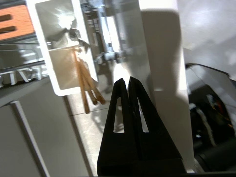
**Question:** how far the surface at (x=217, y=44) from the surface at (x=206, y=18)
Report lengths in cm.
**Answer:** It's about 15.9 cm.

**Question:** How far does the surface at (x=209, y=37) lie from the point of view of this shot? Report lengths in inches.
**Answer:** 33.5 in from the camera.

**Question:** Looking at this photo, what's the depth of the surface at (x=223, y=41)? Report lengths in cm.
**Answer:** About 86.3 cm.

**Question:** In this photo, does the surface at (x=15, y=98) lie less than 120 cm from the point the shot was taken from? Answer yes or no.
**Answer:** Yes

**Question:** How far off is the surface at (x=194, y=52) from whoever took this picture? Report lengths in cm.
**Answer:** Maybe 87.5 cm.

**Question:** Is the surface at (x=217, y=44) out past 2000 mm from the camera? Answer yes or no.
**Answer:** No

